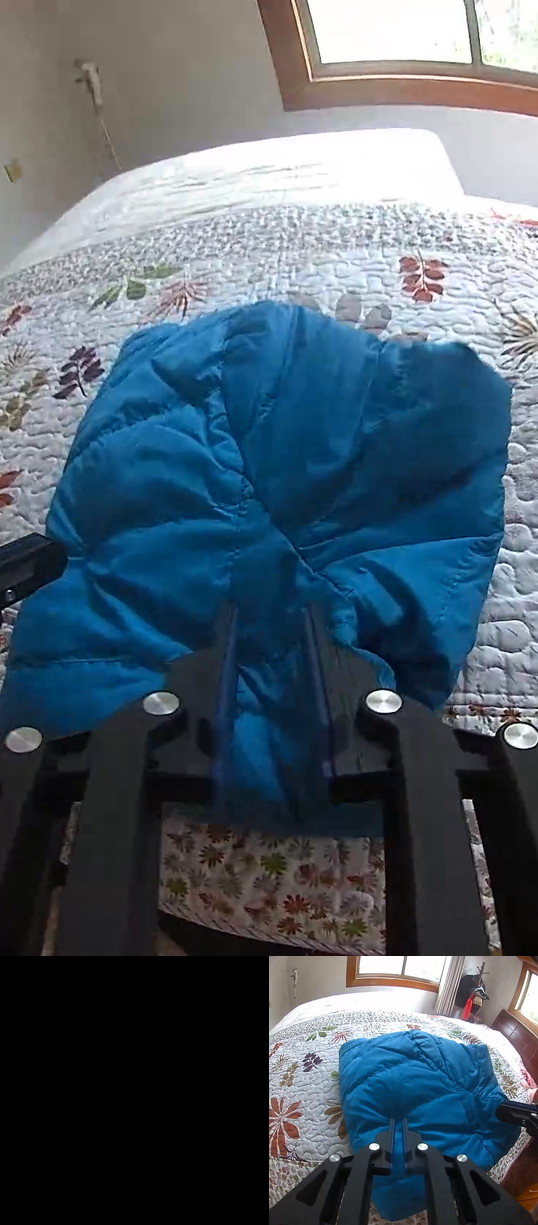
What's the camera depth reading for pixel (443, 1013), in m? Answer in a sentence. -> Pixel (443, 1013) lies at roughly 1.844 m from the camera.
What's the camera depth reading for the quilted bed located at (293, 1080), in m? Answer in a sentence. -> The quilted bed located at (293, 1080) lies at roughly 0.236 m from the camera.
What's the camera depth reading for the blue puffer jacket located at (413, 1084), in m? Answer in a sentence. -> The blue puffer jacket located at (413, 1084) lies at roughly 0.157 m from the camera.
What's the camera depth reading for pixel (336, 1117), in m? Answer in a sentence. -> Pixel (336, 1117) lies at roughly 0.207 m from the camera.
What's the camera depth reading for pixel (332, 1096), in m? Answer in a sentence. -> Pixel (332, 1096) lies at roughly 0.231 m from the camera.
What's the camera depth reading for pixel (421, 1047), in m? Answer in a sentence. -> Pixel (421, 1047) lies at roughly 0.189 m from the camera.
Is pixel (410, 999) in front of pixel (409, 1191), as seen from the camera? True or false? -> False.
